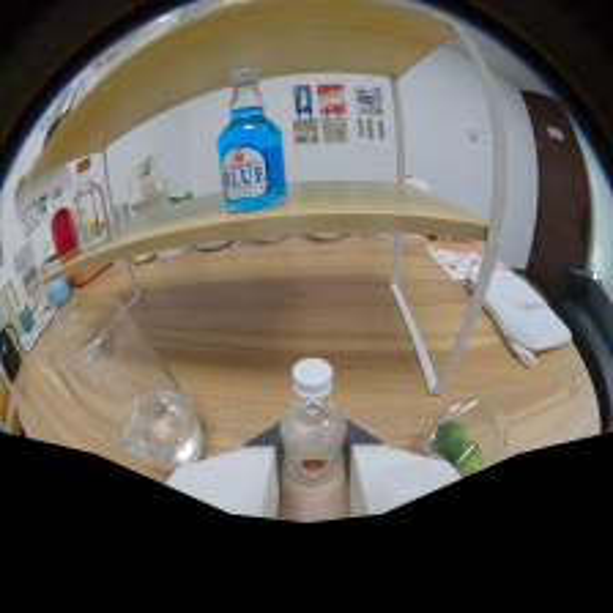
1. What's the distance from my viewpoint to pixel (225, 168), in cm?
11.3
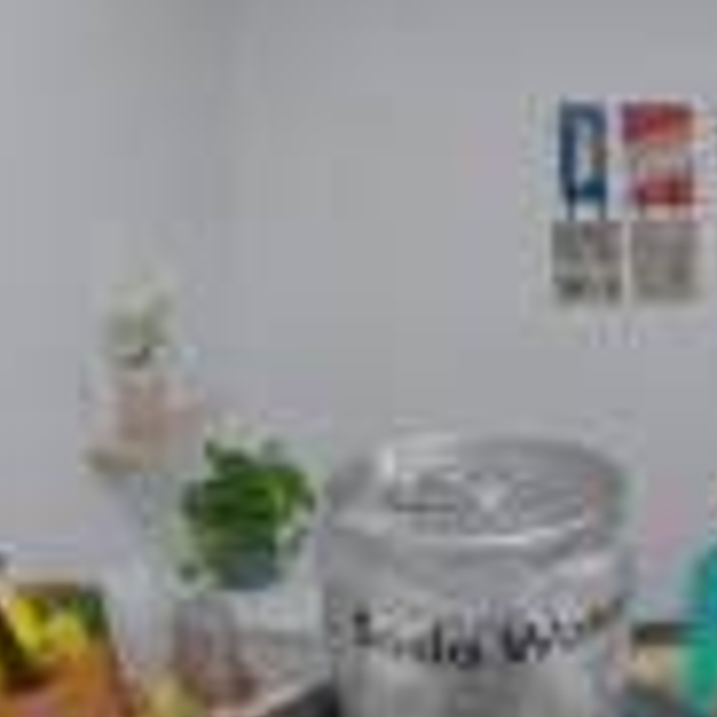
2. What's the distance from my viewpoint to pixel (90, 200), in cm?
130.5
